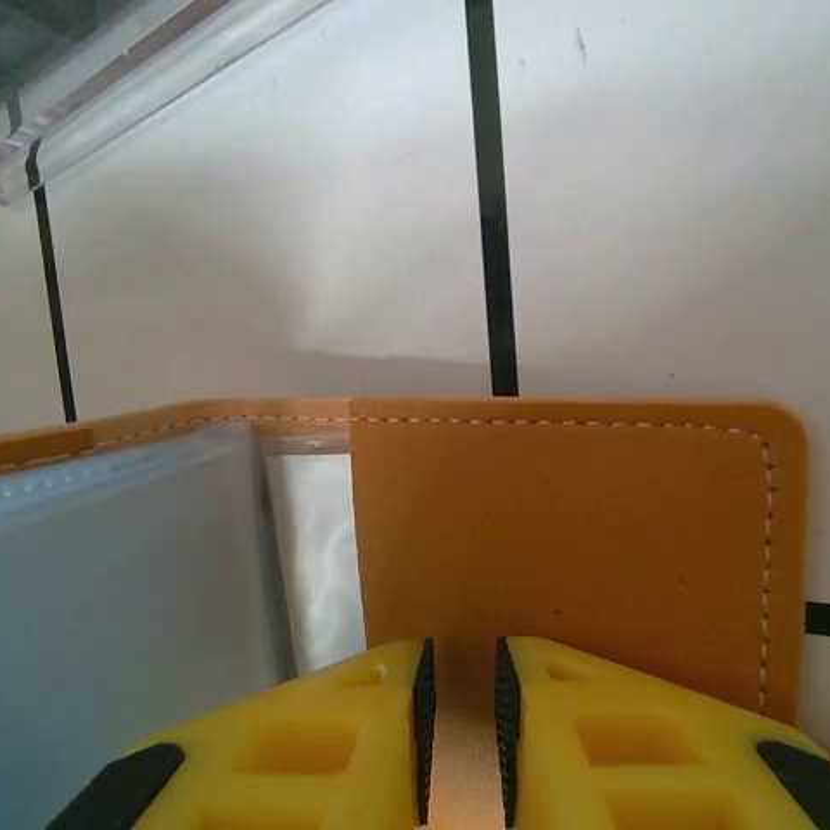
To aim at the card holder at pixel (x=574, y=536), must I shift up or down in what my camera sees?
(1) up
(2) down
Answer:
1
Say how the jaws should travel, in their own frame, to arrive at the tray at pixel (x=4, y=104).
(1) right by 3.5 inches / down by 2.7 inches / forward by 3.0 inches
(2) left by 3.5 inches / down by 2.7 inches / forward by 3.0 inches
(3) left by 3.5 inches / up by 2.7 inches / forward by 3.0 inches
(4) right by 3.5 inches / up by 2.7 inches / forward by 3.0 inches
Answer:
3
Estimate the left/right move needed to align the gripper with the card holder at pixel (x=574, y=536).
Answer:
right by 0.5 inches
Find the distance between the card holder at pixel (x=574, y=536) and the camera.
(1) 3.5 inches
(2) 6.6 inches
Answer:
1
